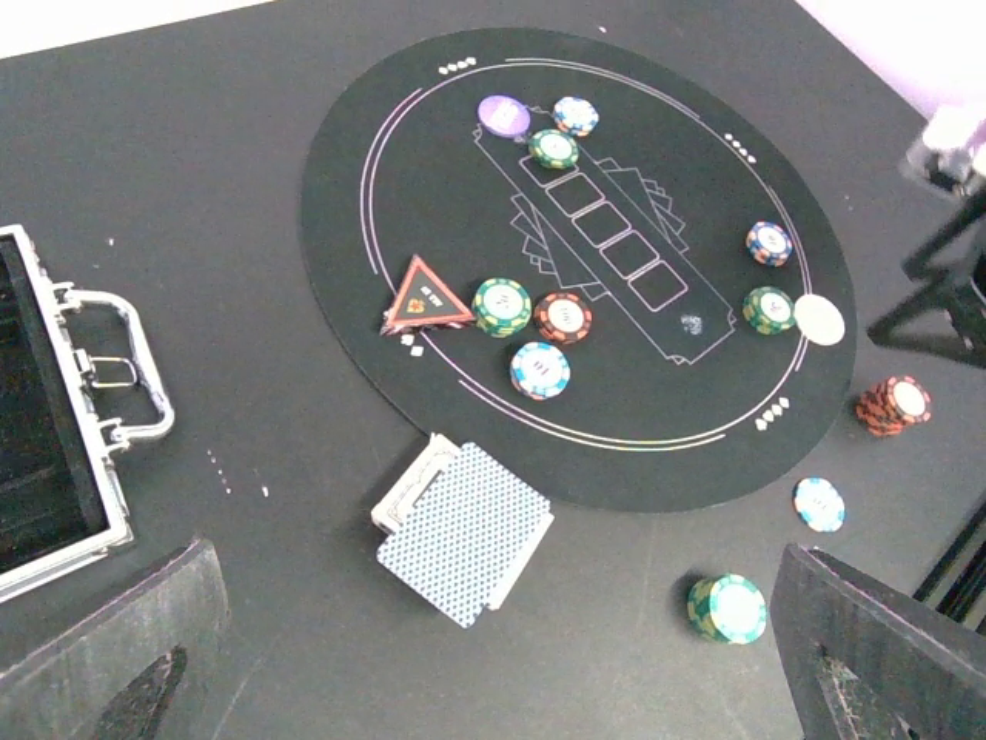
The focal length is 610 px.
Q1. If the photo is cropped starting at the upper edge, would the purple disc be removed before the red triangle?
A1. yes

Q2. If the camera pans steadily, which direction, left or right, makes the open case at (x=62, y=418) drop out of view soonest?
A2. right

